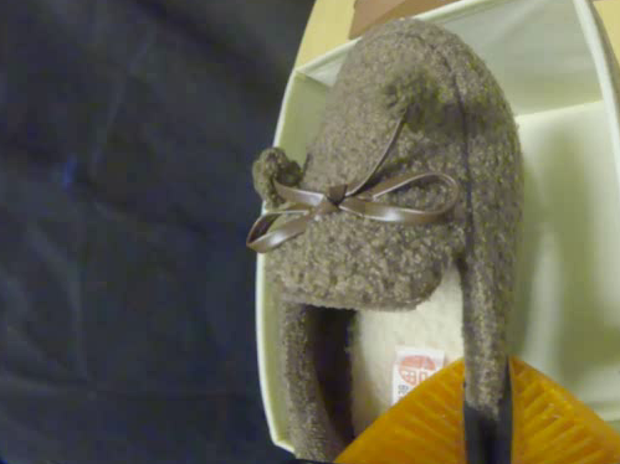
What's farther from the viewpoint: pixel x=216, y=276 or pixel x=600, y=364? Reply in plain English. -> Of pixel x=216, y=276 and pixel x=600, y=364, the one with the larger depth is pixel x=216, y=276.
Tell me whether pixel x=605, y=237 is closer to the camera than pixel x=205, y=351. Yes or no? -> Yes
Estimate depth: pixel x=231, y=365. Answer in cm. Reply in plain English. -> The scene depth at pixel x=231, y=365 is 67.2 cm.
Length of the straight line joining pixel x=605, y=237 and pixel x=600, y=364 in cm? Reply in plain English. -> The actual distance between pixel x=605, y=237 and pixel x=600, y=364 is close to 10.4 cm.
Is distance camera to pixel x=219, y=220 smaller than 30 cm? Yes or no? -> No
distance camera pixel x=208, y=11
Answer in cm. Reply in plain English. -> Pixel x=208, y=11 appears at a camera distance of 66.8 cm.
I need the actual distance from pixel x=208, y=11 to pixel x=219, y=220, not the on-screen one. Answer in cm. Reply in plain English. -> Measured point to point, pixel x=208, y=11 and pixel x=219, y=220 are 44.3 cm apart.
